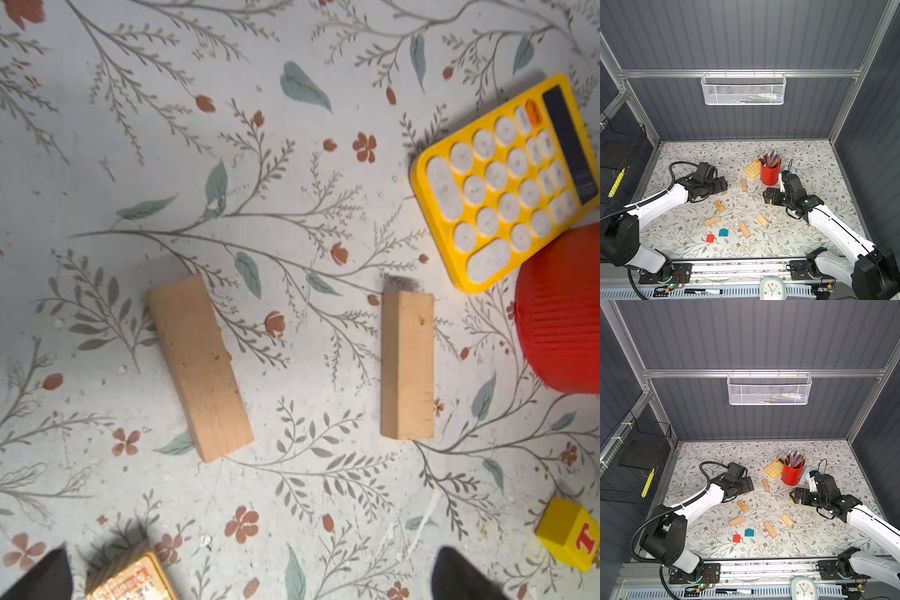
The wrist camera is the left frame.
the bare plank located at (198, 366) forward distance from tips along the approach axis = 9 centimeters
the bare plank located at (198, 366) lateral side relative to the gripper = left
